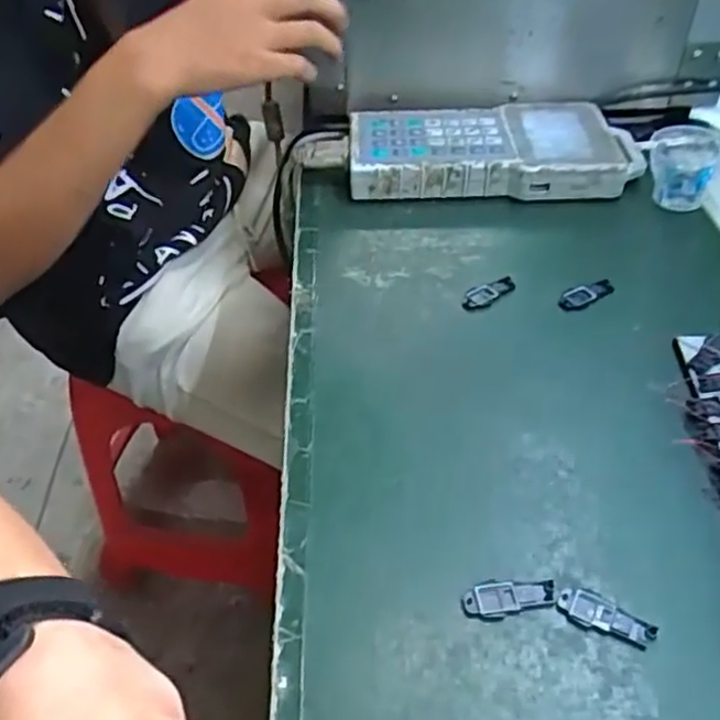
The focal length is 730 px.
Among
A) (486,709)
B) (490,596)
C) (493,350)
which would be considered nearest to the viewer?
(486,709)

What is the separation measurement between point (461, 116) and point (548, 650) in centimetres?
41.7

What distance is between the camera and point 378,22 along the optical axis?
59.3 cm

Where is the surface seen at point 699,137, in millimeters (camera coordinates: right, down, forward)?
(265, -174, 571)

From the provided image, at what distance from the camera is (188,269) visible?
2.374 ft

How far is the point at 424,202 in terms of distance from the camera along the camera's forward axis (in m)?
0.55

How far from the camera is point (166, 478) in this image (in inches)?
49.65

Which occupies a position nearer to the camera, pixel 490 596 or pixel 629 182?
pixel 490 596

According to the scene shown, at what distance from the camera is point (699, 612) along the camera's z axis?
0.31 metres

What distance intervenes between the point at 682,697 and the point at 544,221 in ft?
1.12

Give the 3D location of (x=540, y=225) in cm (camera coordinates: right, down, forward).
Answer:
(13.1, -9.8, 53.4)

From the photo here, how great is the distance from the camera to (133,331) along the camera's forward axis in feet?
2.25

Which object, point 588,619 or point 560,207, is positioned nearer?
point 588,619

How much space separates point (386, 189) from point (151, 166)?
0.28 m

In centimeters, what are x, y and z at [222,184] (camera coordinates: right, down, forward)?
(-14.4, -18.4, 76.6)

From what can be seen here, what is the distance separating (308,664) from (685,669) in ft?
0.50

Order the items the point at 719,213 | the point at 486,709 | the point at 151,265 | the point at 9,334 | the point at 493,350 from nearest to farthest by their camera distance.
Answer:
the point at 486,709 < the point at 493,350 < the point at 719,213 < the point at 151,265 < the point at 9,334

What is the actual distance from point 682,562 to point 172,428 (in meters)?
1.07

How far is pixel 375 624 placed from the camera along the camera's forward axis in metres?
0.32

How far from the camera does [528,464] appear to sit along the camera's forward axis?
0.38m

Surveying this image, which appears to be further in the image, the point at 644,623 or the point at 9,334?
the point at 9,334

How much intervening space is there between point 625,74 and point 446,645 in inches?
21.04

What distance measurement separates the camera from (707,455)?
1.206 feet
